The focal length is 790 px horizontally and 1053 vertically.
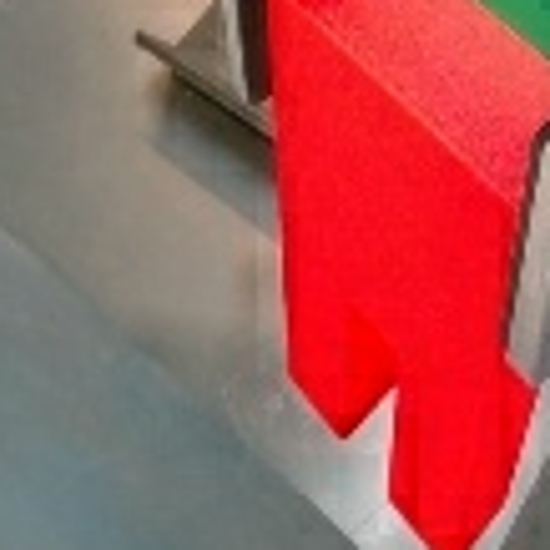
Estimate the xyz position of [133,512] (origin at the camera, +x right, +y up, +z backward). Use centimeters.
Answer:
(-5.9, -7.6, -34.0)

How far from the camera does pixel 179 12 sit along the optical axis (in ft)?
1.918

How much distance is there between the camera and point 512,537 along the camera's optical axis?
1.205ft

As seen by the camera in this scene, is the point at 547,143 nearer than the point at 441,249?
Yes

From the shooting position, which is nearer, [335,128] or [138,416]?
[335,128]

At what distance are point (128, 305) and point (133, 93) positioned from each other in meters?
0.132

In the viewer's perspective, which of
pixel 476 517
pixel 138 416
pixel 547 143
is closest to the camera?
pixel 547 143

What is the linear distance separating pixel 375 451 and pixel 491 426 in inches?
10.15

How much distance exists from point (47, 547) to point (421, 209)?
0.218 meters

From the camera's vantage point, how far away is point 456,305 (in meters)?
0.144

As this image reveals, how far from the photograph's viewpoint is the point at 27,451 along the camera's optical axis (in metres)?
0.346

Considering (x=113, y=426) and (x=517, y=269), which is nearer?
(x=517, y=269)

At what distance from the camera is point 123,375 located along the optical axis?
1.379ft

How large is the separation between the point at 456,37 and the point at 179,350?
33.5 centimetres

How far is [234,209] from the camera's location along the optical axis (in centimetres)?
49.7

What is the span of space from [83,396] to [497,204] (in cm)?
30.2

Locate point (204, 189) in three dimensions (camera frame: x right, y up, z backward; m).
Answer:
(-0.043, 0.040, -0.508)

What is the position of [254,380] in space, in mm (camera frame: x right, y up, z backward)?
(-10, -45, -441)

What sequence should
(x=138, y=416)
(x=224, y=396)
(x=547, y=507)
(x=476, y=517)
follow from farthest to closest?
(x=224, y=396), (x=138, y=416), (x=547, y=507), (x=476, y=517)

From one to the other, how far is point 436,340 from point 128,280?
1.150 feet

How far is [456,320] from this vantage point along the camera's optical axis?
146 mm

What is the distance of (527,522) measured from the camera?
1.201 ft

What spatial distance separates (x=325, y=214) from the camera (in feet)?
0.561
